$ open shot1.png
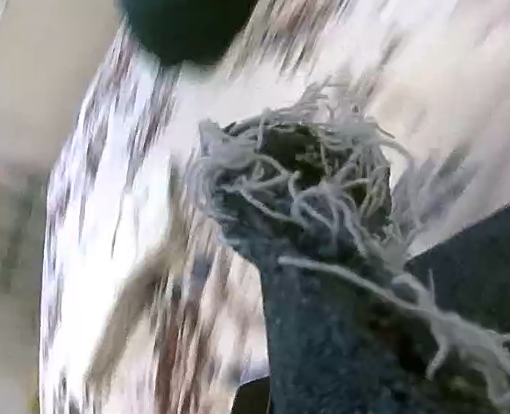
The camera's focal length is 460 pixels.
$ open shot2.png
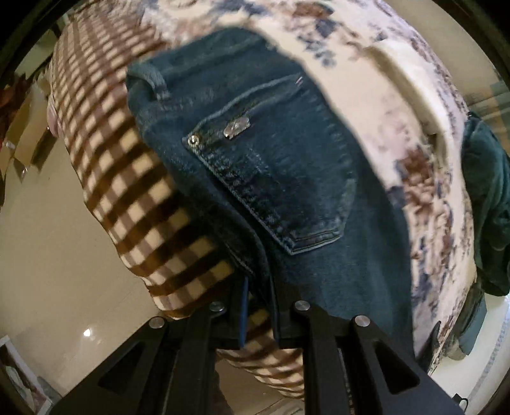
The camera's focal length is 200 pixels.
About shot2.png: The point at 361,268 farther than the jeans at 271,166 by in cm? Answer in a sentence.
I'd say 3.7 centimeters.
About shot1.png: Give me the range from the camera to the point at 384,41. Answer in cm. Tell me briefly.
About 36.6 centimeters.
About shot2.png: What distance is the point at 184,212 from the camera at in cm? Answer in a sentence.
It's roughly 12.5 centimeters from the lens.
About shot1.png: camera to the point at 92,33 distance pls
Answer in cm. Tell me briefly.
About 181.9 centimeters from the camera.
